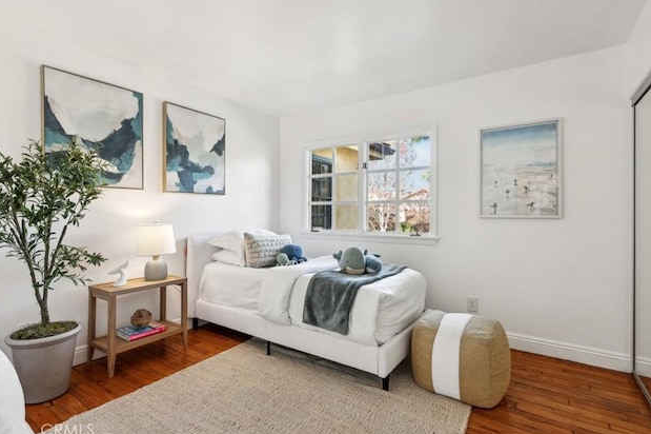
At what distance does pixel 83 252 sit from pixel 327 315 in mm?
1680

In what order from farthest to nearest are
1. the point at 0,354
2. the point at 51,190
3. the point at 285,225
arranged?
1. the point at 285,225
2. the point at 51,190
3. the point at 0,354

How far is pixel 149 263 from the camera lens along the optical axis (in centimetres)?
272

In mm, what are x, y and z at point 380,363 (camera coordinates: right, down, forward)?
(346, 927, 2096)

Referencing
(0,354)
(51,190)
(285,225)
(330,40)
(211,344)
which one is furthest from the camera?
(285,225)

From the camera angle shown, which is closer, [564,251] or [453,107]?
[564,251]

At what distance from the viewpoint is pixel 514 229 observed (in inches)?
111

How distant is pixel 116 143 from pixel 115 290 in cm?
119

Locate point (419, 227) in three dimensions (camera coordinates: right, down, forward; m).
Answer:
(0.96, 0.10, 3.39)

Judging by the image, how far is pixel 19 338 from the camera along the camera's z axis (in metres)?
1.99

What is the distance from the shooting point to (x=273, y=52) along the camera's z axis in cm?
258

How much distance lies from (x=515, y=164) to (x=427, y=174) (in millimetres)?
790

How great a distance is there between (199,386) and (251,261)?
3.70ft

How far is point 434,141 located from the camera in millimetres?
3202

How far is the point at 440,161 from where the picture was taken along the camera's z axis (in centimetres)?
318

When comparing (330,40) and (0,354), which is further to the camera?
(330,40)

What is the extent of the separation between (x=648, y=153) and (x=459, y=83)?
59.7 inches

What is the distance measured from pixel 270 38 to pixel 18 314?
2.59 m

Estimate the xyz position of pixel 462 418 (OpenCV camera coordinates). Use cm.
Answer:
(76, 112, 184)

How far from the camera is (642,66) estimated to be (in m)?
2.11

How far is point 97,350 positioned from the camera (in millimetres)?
2580

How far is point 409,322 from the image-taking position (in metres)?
2.45

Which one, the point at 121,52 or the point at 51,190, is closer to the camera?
the point at 51,190
